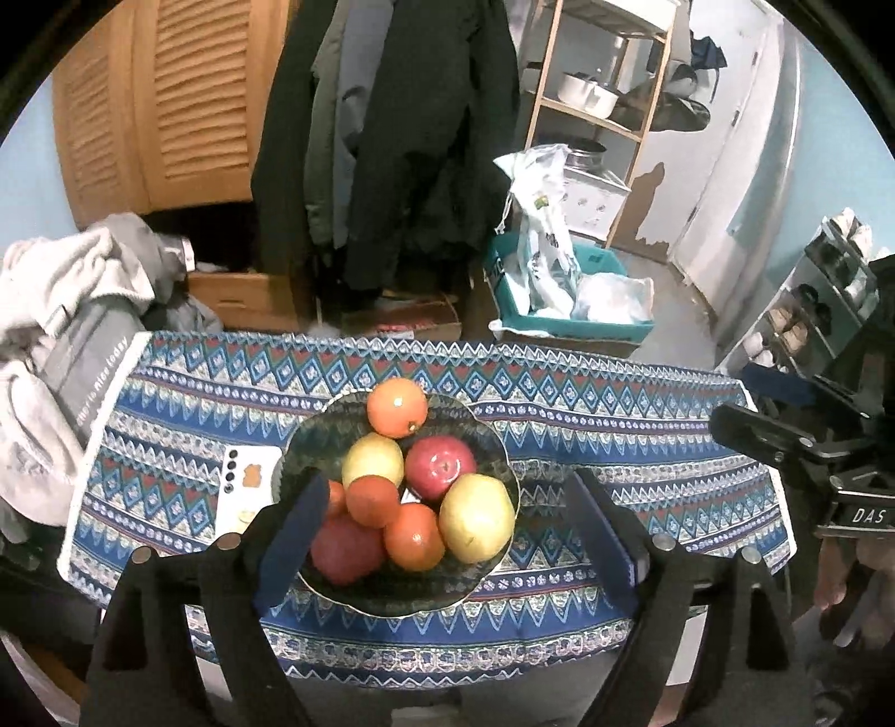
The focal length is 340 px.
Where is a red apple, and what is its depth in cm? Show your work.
Location: (440, 467)
Edges: (409, 487), (462, 441)
Apparent size = sqrt((462 - 409)^2 + (487 - 441)^2) = 70 px
Physical size: about 7.0 cm
Depth = focal length * physical size / apparent size = 340 * 7.0 / 70 = 34.0 cm
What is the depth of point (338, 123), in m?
0.407
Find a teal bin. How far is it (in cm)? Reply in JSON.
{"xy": [565, 325], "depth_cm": 60.8}
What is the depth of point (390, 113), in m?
0.395
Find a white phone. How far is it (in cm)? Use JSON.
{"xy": [245, 481], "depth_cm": 32.7}
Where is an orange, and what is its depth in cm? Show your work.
Location: (396, 407)
Edges: (369, 422), (425, 394)
Apparent size = sqrt((425 - 369)^2 + (422 - 394)^2) = 63 px
Physical size: about 6.3 cm
Depth = focal length * physical size / apparent size = 340 * 6.3 / 63 = 34.0 cm
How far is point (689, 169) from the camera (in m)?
1.221
